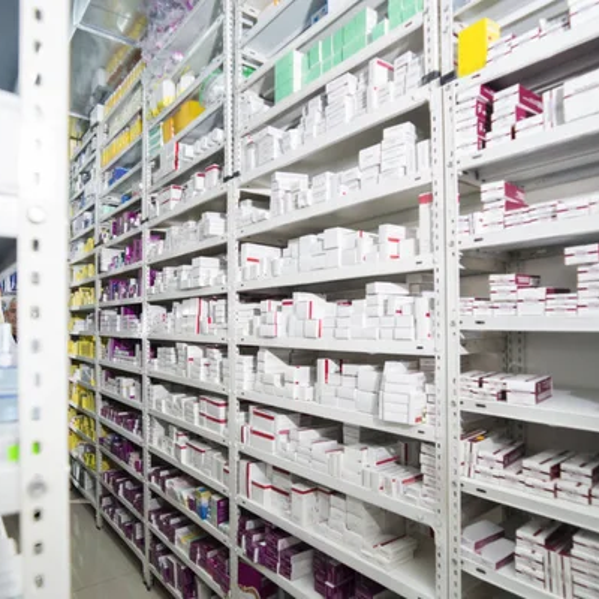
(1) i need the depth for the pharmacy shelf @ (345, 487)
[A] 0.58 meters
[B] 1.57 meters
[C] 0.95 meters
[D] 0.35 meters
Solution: B
